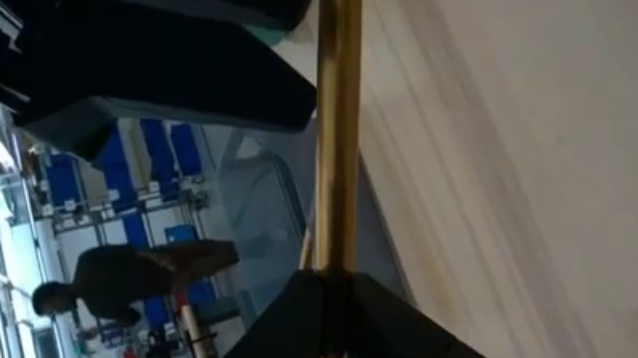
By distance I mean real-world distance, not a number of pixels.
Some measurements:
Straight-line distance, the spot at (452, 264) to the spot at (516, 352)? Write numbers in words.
Six centimetres

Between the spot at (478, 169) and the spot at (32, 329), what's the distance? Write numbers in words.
Four hundred sixty-one centimetres

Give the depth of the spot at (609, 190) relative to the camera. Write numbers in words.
Twenty centimetres

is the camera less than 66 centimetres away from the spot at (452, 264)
Yes

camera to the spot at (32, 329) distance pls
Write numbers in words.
Four hundred one centimetres

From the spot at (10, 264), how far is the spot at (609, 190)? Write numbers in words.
Four hundred ninety-three centimetres

